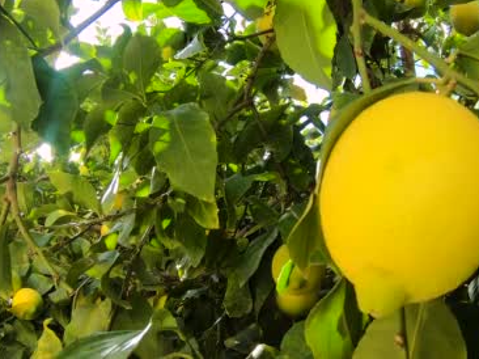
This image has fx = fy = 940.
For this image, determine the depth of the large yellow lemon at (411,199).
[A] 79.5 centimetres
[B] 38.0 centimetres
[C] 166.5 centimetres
[B]
